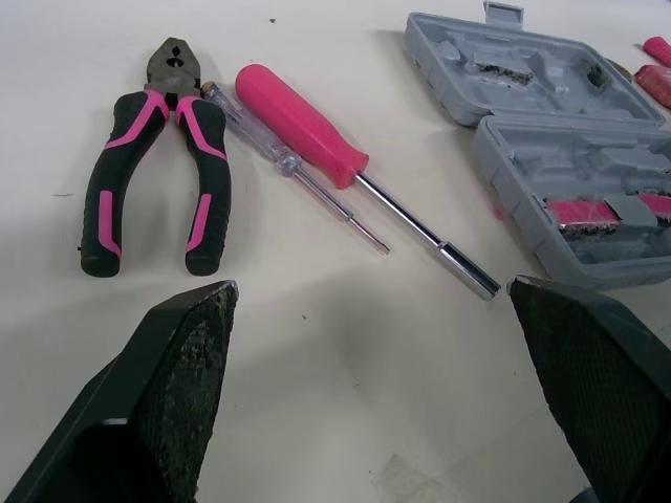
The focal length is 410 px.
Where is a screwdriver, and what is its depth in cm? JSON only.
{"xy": [271, 100], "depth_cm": 21.5}
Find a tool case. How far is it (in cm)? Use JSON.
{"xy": [567, 131], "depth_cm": 27.6}
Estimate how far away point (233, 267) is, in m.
0.17
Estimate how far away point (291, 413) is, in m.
0.14
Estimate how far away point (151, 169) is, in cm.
18.6
